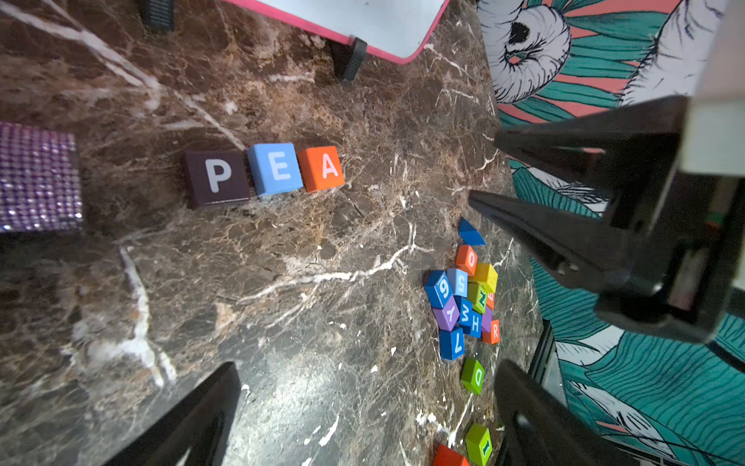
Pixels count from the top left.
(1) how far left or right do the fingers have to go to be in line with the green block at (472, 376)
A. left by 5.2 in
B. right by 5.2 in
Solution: B
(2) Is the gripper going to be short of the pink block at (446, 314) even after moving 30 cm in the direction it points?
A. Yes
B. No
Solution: B
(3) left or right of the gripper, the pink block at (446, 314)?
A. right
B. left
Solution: A
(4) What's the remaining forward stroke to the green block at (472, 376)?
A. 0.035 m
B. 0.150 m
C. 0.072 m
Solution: B
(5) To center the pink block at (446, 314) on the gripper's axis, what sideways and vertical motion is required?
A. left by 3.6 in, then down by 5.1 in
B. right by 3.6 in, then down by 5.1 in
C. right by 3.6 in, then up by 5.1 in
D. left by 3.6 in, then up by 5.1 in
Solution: B
